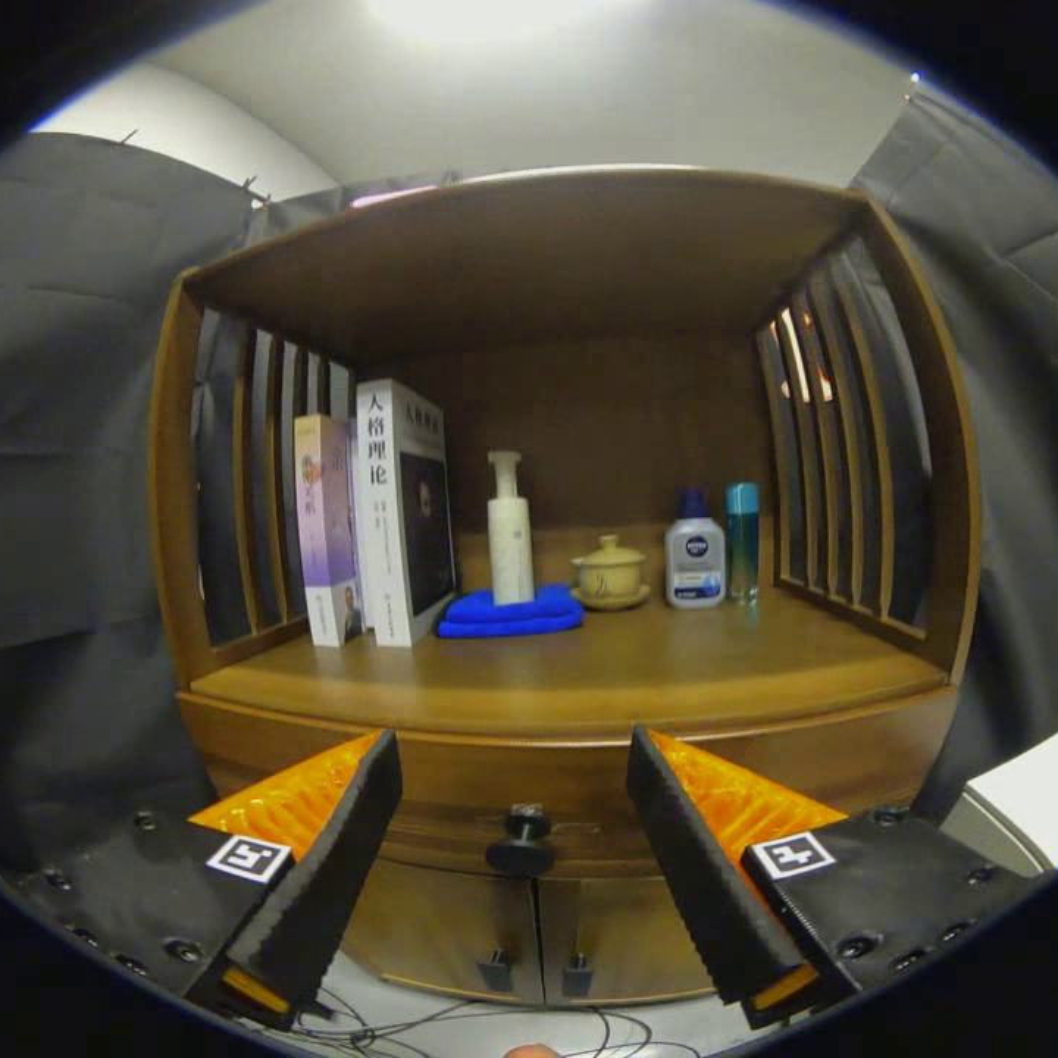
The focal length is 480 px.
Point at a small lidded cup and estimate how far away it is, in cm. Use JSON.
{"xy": [610, 573], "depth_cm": 48.6}
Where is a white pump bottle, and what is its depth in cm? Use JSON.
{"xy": [510, 532], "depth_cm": 49.1}
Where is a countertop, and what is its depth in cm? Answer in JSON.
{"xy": [569, 669], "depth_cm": 33.5}
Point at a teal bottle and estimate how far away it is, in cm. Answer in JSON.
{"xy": [741, 537], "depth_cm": 47.0}
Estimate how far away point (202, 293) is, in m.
0.293
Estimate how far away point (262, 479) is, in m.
0.425
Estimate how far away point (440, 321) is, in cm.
46.9
